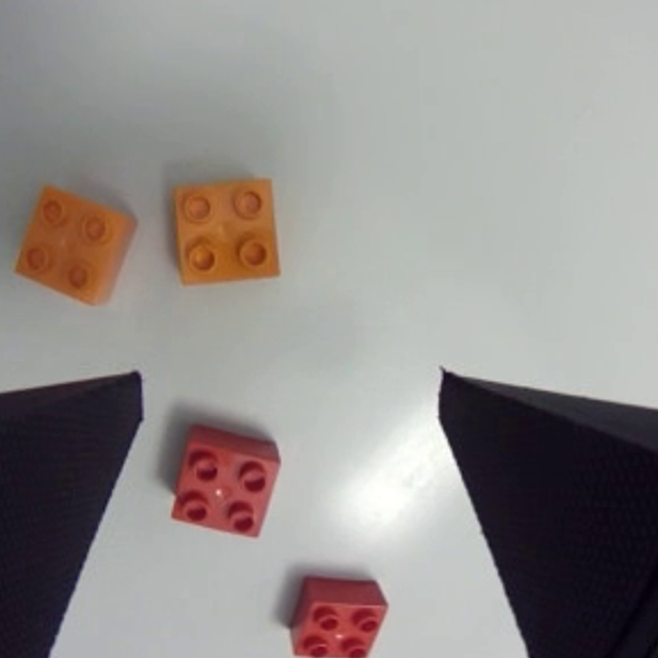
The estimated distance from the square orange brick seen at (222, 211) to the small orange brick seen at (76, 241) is 48 millimeters.
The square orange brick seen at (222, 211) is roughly 31 millimeters across.
